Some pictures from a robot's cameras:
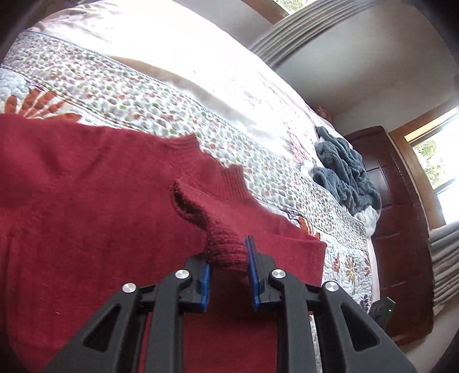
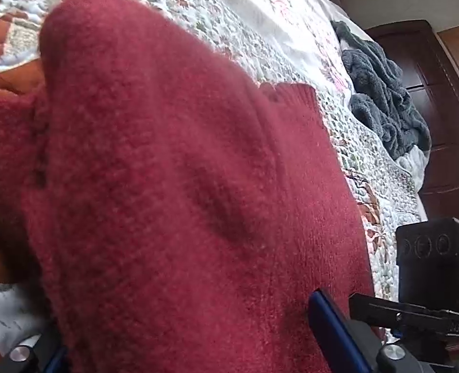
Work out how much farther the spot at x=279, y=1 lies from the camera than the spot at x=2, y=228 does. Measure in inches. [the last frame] 18.4
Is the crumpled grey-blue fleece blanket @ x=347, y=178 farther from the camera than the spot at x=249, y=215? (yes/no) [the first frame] yes
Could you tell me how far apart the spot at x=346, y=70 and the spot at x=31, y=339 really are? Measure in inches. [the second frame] 37.2
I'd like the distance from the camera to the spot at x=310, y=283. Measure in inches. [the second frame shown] 4.6
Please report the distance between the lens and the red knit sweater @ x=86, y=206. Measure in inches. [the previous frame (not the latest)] 5.4
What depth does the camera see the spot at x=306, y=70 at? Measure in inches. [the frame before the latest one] 47.4
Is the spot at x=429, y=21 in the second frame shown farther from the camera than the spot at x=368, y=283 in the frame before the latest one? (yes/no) yes
